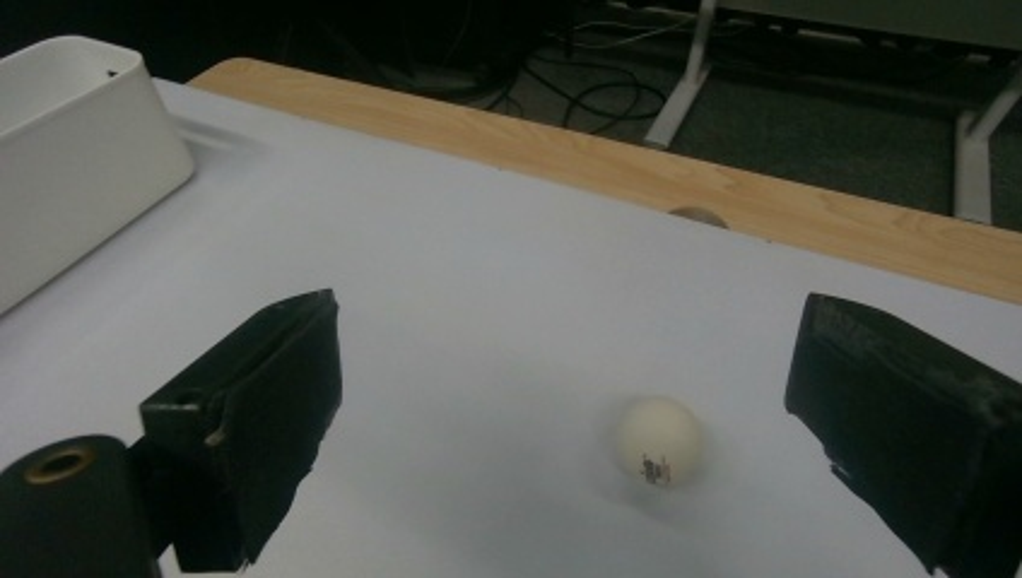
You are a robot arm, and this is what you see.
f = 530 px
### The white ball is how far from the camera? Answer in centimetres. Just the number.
23

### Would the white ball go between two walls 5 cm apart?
Yes

